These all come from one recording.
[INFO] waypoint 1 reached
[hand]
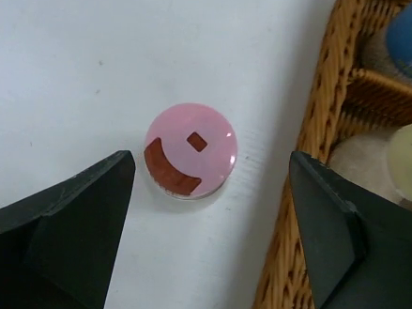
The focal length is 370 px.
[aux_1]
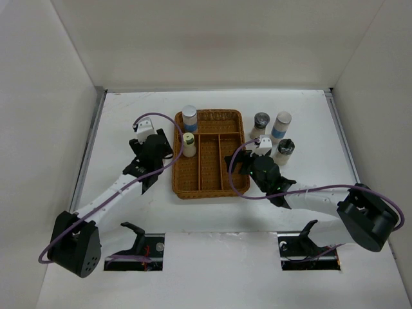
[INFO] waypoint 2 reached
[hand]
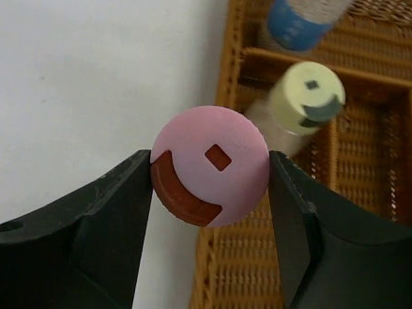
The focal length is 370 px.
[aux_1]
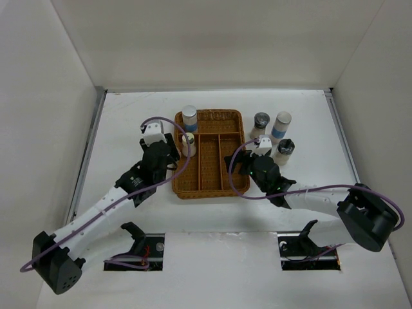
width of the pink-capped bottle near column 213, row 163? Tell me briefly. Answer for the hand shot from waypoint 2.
Looks like 4.4 centimeters.
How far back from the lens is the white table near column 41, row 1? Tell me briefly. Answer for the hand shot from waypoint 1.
Approximately 30.4 centimeters.
